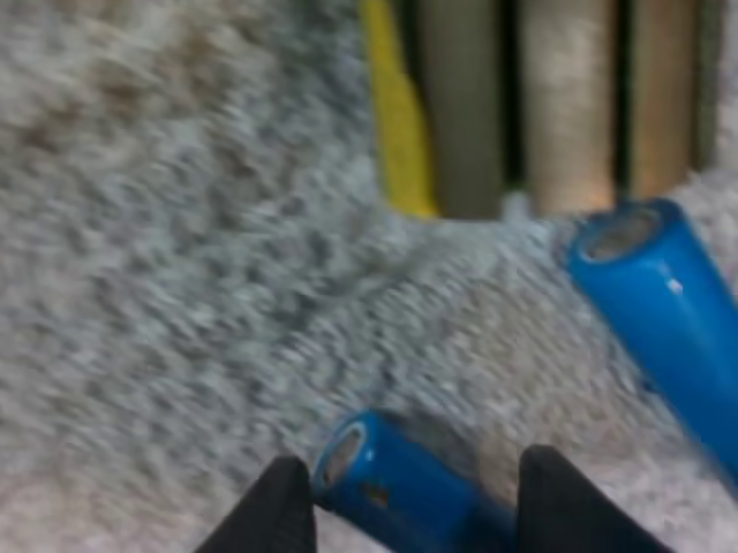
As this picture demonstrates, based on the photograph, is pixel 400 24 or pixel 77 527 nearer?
pixel 400 24

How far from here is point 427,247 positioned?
11.4cm

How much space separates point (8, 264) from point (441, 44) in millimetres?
79

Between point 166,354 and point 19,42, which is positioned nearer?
point 19,42

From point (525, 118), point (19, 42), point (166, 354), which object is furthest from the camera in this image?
point (166, 354)

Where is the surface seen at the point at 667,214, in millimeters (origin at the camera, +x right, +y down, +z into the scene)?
(41, -11, 103)

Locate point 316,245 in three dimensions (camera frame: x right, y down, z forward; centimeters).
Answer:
(-1.1, -0.7, 11.2)

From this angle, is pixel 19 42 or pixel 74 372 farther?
pixel 74 372

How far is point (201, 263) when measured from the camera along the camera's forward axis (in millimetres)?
113

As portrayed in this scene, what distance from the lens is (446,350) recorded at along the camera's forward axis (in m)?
0.122

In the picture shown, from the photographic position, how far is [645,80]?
0.226 ft

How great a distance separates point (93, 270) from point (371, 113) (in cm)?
5.0

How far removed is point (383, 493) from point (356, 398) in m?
0.019

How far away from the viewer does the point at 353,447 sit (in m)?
0.115

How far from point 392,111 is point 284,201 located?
3.7 cm

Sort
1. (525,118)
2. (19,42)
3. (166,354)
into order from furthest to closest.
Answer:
(166,354) > (19,42) > (525,118)

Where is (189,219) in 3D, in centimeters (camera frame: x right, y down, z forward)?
(-3.0, -1.1, 11.0)

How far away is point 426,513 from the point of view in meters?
0.112

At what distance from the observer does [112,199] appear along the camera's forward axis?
0.108 meters

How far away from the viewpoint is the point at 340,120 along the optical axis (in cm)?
10.5

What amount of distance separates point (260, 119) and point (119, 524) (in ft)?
0.266

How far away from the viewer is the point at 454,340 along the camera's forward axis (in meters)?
0.121

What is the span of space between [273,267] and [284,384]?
22 millimetres
